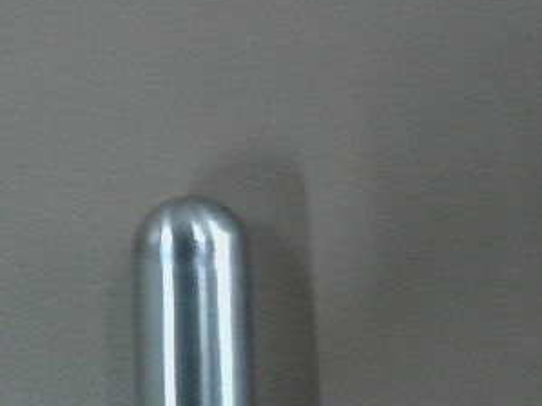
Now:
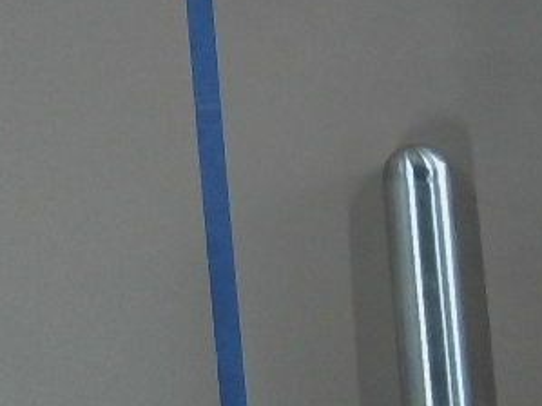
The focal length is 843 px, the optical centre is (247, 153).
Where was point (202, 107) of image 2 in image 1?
out of view
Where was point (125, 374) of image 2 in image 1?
out of view
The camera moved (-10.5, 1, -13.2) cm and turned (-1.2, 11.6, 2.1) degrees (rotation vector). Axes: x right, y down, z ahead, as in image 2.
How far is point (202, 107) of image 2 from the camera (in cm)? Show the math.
In image 1: out of view, so can't triangulate
Depth by eye ≈ 31.3 cm
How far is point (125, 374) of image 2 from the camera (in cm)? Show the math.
In image 1: out of view, so can't triangulate
Depth by eye ≈ 31.3 cm
